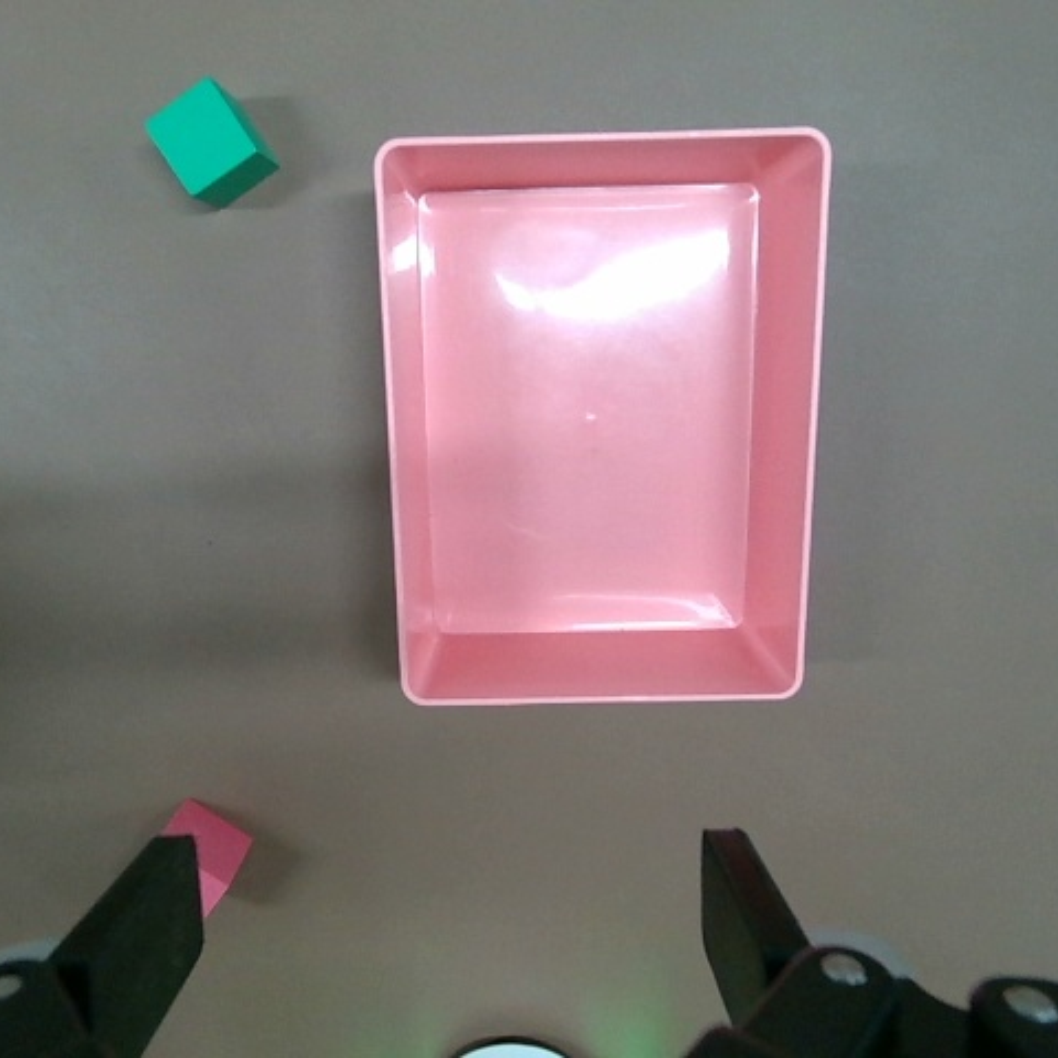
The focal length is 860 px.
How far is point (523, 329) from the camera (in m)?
0.561
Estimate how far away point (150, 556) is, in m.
0.601
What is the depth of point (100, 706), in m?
0.628
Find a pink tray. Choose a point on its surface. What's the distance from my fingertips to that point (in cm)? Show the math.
Where the fingertips would meet: pixel (451, 843), depth ≈ 16.4 cm
Pink tray: pixel (602, 298), depth ≈ 55.5 cm
Forward = object depth − fingertip depth = 55.5 − 16.4 = 39.1 cm
Right of the fingertips ≈ 7.3 cm
Down from the fingertips ≈ -21.2 cm
Straight-line distance = √(forward² + right² + down²) = √(39.1² + 7.3² + (-21.2)²) = 45.1 cm
